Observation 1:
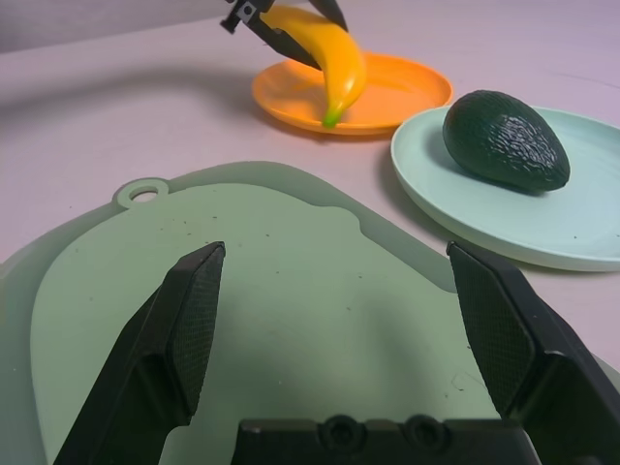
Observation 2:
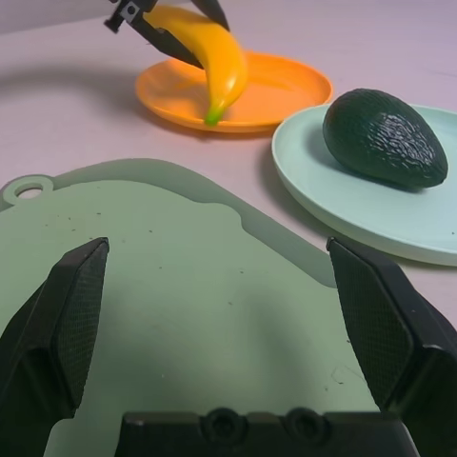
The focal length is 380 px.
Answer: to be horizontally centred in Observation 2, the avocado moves left.
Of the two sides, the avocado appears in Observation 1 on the right.
